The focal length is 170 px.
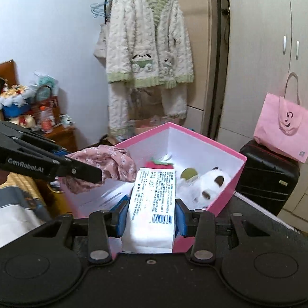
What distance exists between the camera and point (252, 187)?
32.02 inches

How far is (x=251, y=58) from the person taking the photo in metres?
0.743

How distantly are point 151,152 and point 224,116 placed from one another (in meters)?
0.771

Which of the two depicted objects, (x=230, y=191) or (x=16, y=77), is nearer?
(x=230, y=191)

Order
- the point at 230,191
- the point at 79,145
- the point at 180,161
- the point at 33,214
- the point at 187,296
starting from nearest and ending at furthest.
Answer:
the point at 187,296 → the point at 230,191 → the point at 180,161 → the point at 33,214 → the point at 79,145

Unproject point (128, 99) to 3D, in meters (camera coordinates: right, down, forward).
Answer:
(-0.154, -0.335, 1.028)

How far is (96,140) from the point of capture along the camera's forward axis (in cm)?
163.5

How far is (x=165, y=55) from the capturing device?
0.933 meters

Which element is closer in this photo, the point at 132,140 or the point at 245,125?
the point at 132,140

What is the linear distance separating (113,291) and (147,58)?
39.22 inches

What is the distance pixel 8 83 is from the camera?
33.19 inches

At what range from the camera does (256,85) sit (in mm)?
791

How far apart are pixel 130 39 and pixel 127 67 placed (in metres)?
0.156

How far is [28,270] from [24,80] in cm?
140.9

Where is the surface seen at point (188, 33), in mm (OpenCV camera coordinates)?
(234, -818, 974)

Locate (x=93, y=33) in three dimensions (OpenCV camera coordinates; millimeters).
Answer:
(-488, -992, 1137)

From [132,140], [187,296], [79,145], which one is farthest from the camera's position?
[79,145]

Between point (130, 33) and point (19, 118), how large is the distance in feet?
2.779

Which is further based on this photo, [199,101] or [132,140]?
[199,101]

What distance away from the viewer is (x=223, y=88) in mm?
986

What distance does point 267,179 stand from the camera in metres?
0.739

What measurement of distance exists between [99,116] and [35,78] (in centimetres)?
70.0

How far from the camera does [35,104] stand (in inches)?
39.24
